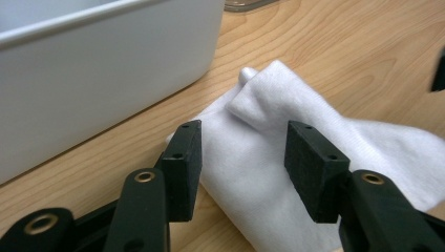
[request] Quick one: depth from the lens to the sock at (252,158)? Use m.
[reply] roughly 0.142 m
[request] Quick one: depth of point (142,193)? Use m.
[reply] roughly 0.061 m
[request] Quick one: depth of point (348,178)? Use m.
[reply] roughly 0.072 m
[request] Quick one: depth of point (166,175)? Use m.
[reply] roughly 0.075 m
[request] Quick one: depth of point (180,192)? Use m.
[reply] roughly 0.078 m
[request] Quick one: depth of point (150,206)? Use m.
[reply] roughly 0.057 m
